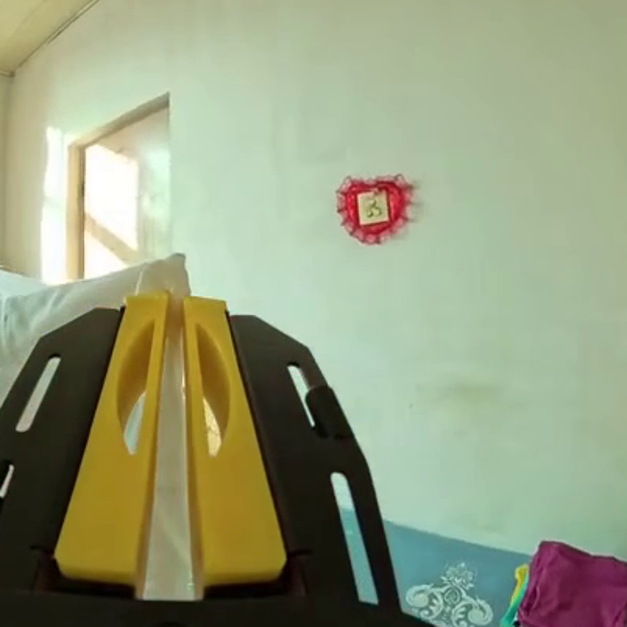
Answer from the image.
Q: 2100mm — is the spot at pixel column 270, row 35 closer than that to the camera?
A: yes
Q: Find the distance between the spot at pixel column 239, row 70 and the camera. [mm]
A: 1799
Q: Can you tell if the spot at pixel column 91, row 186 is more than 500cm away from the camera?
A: no
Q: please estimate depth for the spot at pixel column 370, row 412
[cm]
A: 163.9
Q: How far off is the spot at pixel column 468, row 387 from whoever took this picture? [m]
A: 1.465
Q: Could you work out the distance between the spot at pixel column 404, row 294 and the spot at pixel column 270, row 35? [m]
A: 1.231
